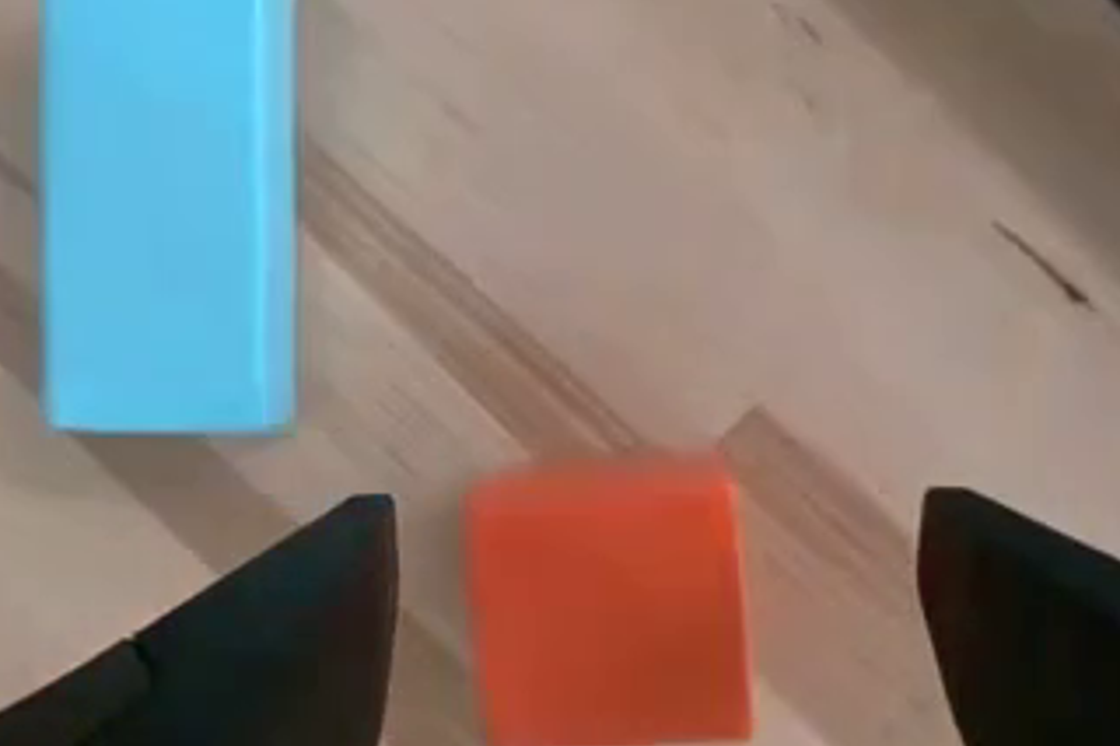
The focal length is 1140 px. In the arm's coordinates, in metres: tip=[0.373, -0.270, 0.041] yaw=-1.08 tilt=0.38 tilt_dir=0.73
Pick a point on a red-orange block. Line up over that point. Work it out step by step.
Red-orange block: pixel (600, 537)
Going straight down, the gripper lands at: (676, 510)
Offset right in the picture ≈ -0.009 m
Offset up in the picture ≈ -0.003 m
Picture right, in the arm's axes = (cos(yaw), sin(yaw)) = (cos(-1.08), sin(-1.08)) = (0.471, -0.882)
Picture up, in the arm's axes = (-sin(yaw), cos(yaw)) = (0.882, 0.471)
Move = offset right · picture right + offset up · picture up = -0.009 · (0.471, -0.882) + (-0.003) · (0.882, 0.471) = (-0.007, 0.007) m
Target = tip + move = (0.373, -0.270) + (-0.007, 0.007) = (0.366, -0.263) m
Length of the move = √((-0.007)² + 0.007²) = 0.010 m
Lined up before the move (within 0.02 m)? 0.010 < 0.02, so yes
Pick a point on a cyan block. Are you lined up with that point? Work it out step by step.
Cyan block: pixel (166, 117)
Going straight down, the gripper lands at: (676, 510)
Offset right in the picture ≈ -0.064 m
Offset up in the picture ≈ 0.046 m
Picture right, in the arm's axes = (cos(yaw), sin(yaw)) = (cos(-1.08), sin(-1.08)) = (0.471, -0.882)
Picture up, in the arm's axes = (-sin(yaw), cos(yaw)) = (0.882, 0.471)
Move = offset right · picture right + offset up · picture up = -0.064 · (0.471, -0.882) + 0.046 · (0.882, 0.471) = (0.010, 0.078) m
Target = tip + move = (0.373, -0.270) + (0.010, 0.078) = (0.383, -0.192) m
Length of the move = √(0.010² + 0.078²) = 0.079 m
Lined up (within 0.02 m)? 0.079 ≥ 0.02, so no
